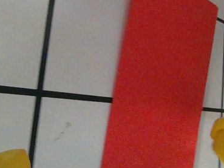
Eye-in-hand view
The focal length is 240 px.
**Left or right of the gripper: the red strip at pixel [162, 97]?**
Right.

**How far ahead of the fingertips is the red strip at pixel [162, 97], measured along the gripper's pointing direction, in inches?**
4.1 inches.

